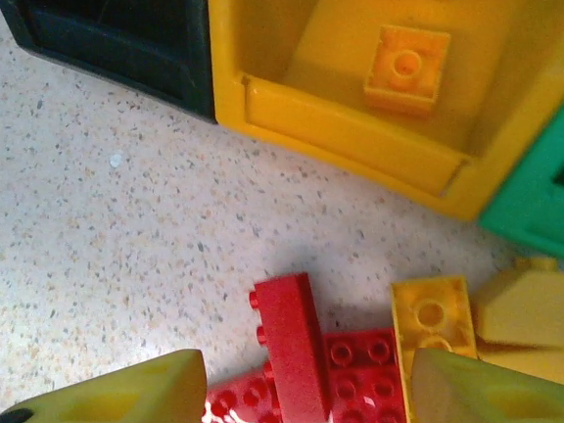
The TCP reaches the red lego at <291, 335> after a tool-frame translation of 0.006 m left, 0.041 m down and 0.057 m forward.
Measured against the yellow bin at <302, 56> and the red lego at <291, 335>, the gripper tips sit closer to the red lego.
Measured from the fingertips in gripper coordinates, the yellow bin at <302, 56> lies 0.002 m left, 0.064 m up and 0.150 m forward.
